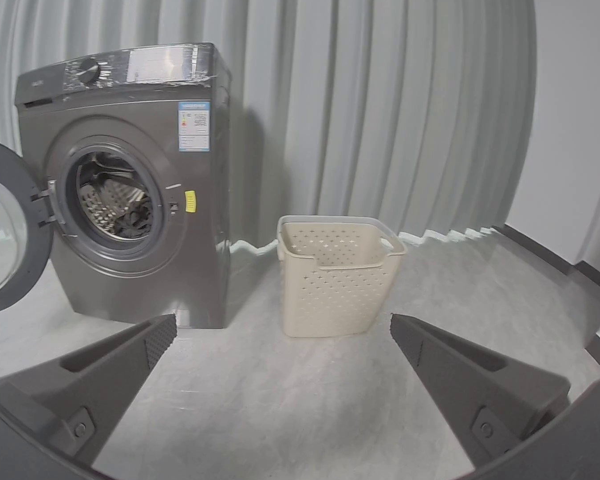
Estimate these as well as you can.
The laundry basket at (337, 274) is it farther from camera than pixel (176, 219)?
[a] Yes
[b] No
[a]
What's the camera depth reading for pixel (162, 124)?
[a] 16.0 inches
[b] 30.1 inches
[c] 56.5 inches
[a]
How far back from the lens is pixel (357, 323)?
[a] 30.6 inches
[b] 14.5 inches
[a]
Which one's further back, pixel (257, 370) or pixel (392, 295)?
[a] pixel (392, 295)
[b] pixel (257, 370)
[a]
